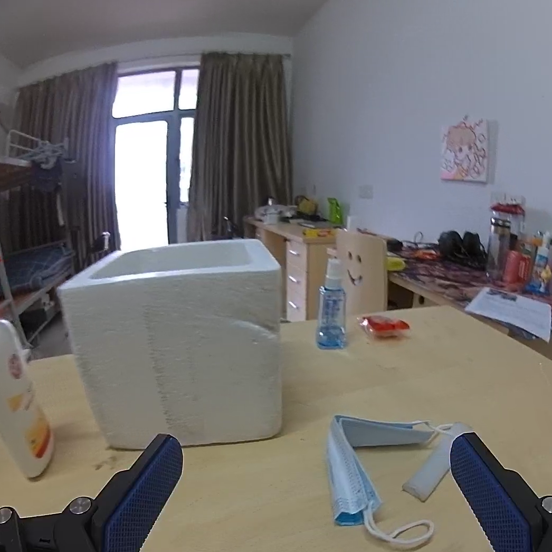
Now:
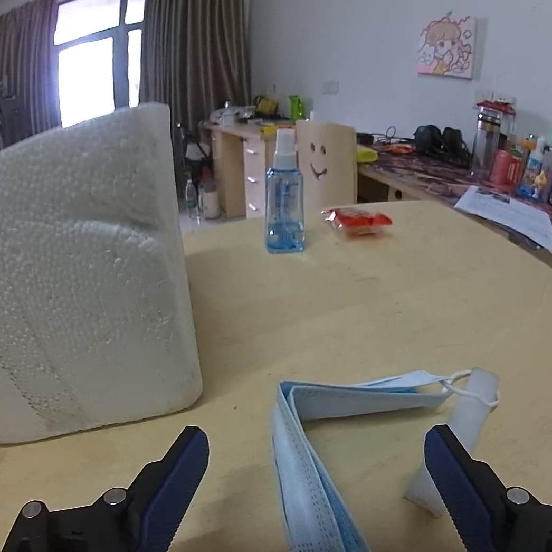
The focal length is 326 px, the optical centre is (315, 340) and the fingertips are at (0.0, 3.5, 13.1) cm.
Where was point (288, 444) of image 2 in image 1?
[336, 449]
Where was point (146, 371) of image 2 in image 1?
[253, 408]
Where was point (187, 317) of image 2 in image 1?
[280, 379]
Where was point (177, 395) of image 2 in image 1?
[266, 426]
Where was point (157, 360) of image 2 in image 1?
[262, 401]
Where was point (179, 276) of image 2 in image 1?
[281, 356]
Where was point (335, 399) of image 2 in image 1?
[367, 430]
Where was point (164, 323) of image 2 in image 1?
[271, 380]
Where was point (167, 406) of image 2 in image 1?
[258, 434]
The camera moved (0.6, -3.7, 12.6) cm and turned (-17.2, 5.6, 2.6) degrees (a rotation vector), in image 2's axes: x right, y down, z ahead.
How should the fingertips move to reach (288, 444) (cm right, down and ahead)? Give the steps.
Same point in image 1: (336, 449)
Lens distortion: small
Without the rotation = (336, 449) rotated by (17.2, -5.6, -2.6) degrees = (306, 347)
Parallax in y = 347 - 444 = -97 px
Pixels from centre = 347 - 340 = 7 px
Depth = (focal length * move down - pixels from centre * move ahead) / parallax = (326 * (-3.7) - 7 * 12.6) / (-97) = (-1206.2 - 88.2) / (-97) = -1294.4 / (-97) = 13.3 cm
Right of the camera ≈ -1.2 cm
Down from the camera ≈ 4.4 cm
From the fingertips = (right, down, depth) - fingertips = (-1.2, 4.4, 13.3) - (0.0, 3.5, 13.1) = (-1.2, 0.9, 0.2) cm
Would closing now pinch that exact spot? maybe
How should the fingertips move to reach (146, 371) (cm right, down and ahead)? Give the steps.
Same point in image 1: (253, 408)
Lens distortion: too large to triangulate
Depth by eye ≈ 14.8 cm
Right of the camera ≈ -8.5 cm
Down from the camera ≈ 1.5 cm
From the fingertips = (right, down, depth) - fingertips = (-8.5, 1.5, 14.8) - (0.0, 3.5, 13.1) = (-8.5, -2.0, 1.7) cm
Would closing now pinch that exact spot? no
